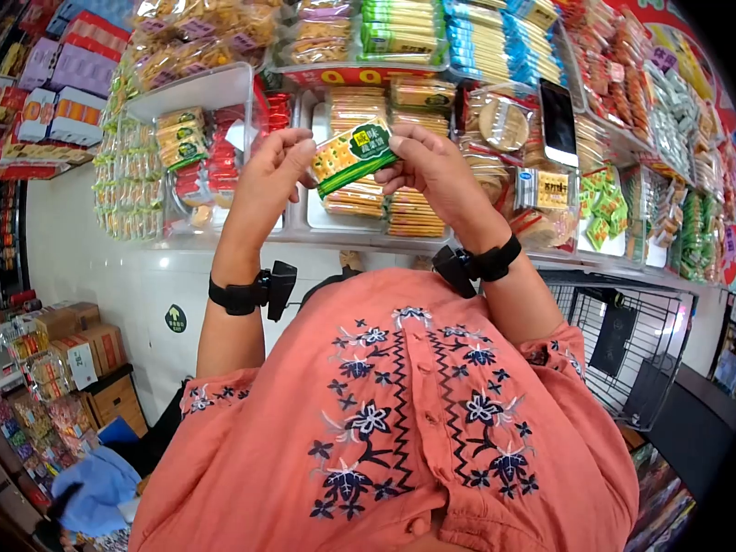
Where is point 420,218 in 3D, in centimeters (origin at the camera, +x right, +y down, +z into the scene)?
(9.3, -9.9, 48.4)

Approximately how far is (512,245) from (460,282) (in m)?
0.08

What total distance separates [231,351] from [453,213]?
29.5 centimetres

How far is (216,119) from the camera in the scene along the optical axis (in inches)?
17.94

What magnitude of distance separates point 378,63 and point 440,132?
178 mm

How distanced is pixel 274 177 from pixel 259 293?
0.13 metres

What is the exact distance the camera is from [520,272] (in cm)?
28.9

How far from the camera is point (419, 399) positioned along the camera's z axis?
0.18 meters

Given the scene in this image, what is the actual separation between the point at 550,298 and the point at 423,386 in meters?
0.21

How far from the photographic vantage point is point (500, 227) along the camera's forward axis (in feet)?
0.93

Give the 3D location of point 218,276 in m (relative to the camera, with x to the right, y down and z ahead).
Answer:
(-0.156, 0.001, 0.267)

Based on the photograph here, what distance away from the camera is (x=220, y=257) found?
0.865 ft

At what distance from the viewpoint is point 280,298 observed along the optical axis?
1.059 feet

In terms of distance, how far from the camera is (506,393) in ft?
0.60

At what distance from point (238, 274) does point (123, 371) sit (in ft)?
6.92

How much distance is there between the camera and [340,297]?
0.31 metres

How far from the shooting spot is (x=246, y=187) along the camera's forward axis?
25.2 cm

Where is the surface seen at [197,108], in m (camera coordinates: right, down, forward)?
(-0.311, -0.322, 0.393)
